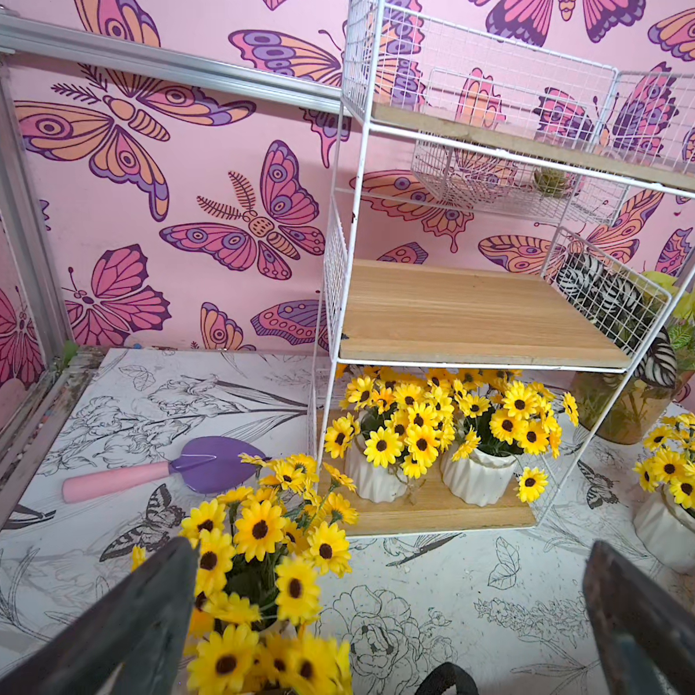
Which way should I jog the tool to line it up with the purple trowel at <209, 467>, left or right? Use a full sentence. The side of the gripper that the purple trowel at <209, 467> is on is the left.
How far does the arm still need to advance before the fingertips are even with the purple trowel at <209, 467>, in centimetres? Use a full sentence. Moving straight along its axis, the tool tip reaches the level of the purple trowel at <209, 467> after 29.5 cm.
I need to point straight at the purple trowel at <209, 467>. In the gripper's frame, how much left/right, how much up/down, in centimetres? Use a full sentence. The sideways and vertical offset from the gripper's axis to the purple trowel at <209, 467> is 21.9 cm to the left and 25.5 cm down.
